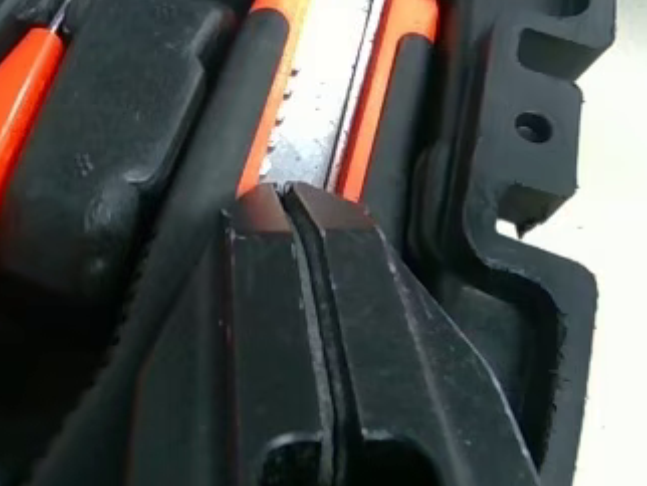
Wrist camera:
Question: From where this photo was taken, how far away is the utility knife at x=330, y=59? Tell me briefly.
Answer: Somewhere near 11.2 centimeters.

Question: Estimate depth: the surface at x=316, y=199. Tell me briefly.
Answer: The camera is 9.2 centimeters from the surface at x=316, y=199.

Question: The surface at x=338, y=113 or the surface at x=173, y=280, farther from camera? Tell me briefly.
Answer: The surface at x=338, y=113, I'd say.

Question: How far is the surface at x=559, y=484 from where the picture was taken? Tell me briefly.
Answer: The surface at x=559, y=484 sits about 7.8 centimeters away.

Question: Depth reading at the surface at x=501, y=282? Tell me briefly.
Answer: The surface at x=501, y=282 sits about 9.1 centimeters away.

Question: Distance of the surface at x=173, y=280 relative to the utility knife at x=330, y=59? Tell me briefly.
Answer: Approximately 4.3 centimeters.

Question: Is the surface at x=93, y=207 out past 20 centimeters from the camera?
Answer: No

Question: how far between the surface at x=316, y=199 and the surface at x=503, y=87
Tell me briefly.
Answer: 2.9 centimeters or so.

